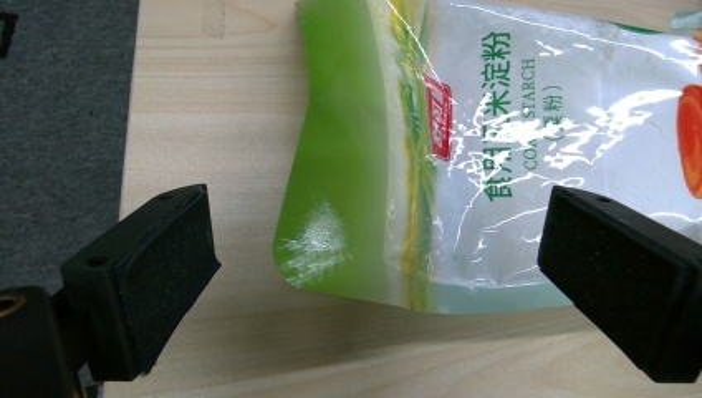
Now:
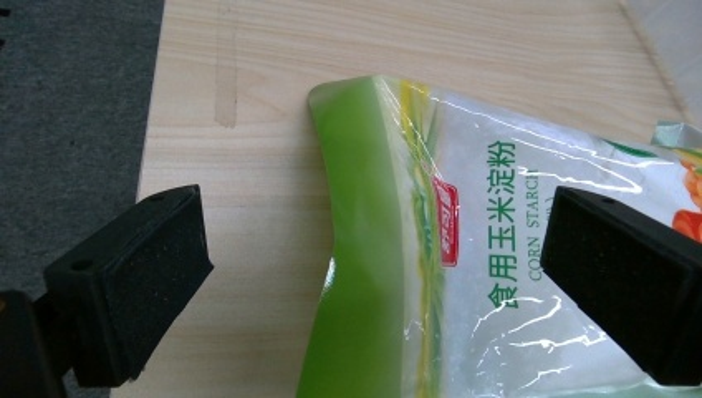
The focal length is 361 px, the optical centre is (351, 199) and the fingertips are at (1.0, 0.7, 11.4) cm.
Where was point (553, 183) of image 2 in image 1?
[552, 71]
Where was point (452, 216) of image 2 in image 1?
[445, 112]
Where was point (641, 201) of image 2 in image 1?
[645, 80]
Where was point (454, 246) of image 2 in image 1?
[447, 141]
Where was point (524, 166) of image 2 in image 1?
[519, 57]
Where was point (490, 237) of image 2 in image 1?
[484, 131]
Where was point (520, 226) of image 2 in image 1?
[516, 117]
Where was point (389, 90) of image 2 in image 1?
out of view
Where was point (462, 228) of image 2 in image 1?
[456, 124]
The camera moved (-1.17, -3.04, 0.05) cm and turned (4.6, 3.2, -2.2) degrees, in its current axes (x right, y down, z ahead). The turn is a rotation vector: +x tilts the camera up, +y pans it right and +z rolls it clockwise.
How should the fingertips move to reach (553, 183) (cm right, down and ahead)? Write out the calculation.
In image 1: (552, 71)
Lens distortion: small
With the camera's turn undone = (552, 71) rotated by (-4.6, -3.2, 2.2) degrees = (526, 113)
Parallax in y = 113 − 183 = -70 px
Pixels from centre = 113 − 199 = -86 px
Depth = (focal length × move down − pixels from centre × move ahead) ÷ parallax = (361 × (-3.04) − (-86) × 0.05) ÷ (-70) = (-1097.44 − (-4.3)) ÷ (-70) = -1093.14 ÷ (-70) = 15.6 cm
Right of the camera = (x − centre x) × depth ÷ focal length = (553 − 351) × 15.6 ÷ 361 = 8.7 cm
Down from the camera = (y − centre y) × depth ÷ focal length = (183 − 199) × 15.6 ÷ 361 = -0.7 cm
From the fingertips = (right, down, depth) − fingertips = (8.7, -0.7, 15.6) − (1.0, 0.7, 11.4) = (7.7, -1.4, 4.2) cm
If I closed now, would that point be between the fingertips? no
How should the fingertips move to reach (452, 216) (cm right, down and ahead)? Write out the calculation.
In image 1: (445, 112)
Lens distortion: small
With the camera's turn undone = (445, 112) rotated by (-4.6, -3.2, 2.2) degrees = (425, 146)
Parallax in y = 146 − 216 = -70 px
Pixels from centre = 146 − 199 = -53 px
Depth = (focal length × move down − pixels from centre × move ahead) ÷ parallax = (361 × (-3.04) − (-53) × 0.05) ÷ (-70) = (-1097.44 − (-2.65)) ÷ (-70) = -1094.79 ÷ (-70) = 15.6 cm
Right of the camera = (x − centre x) × depth ÷ focal length = (452 − 351) × 15.6 ÷ 361 = 4.4 cm
Down from the camera = (y − centre y) × depth ÷ focal length = (216 − 199) × 15.6 ÷ 361 = 0.7 cm
From the fingertips = (right, down, depth) − fingertips = (4.4, 0.7, 15.6) − (1.0, 0.7, 11.4) = (3.4, 0.0, 4.2) cm
If I closed now, would that point be between the fingertips? no
